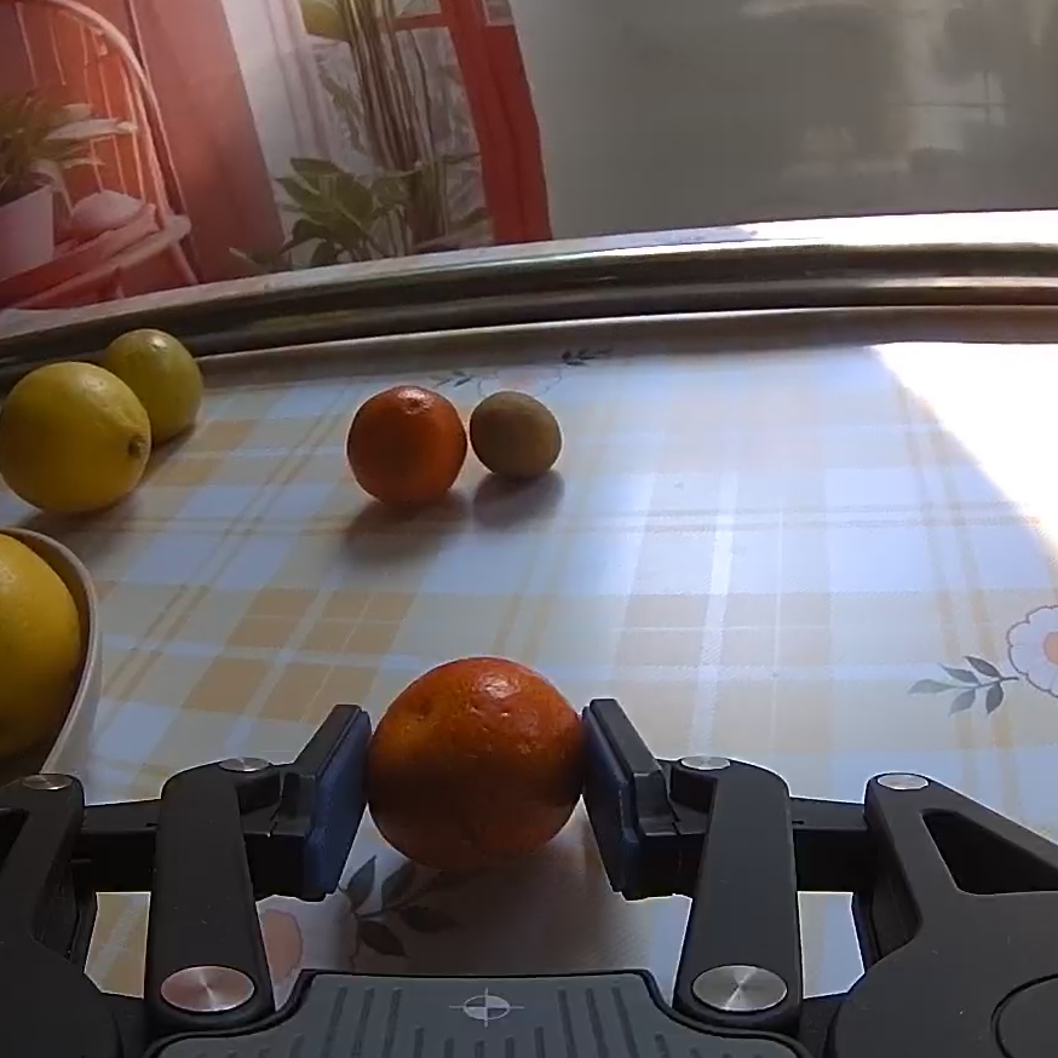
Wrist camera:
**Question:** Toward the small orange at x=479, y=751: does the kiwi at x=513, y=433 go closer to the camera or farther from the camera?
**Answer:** Closer.

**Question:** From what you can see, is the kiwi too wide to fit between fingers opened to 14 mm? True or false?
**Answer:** True.

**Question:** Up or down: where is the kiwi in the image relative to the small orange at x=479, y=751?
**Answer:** Up.

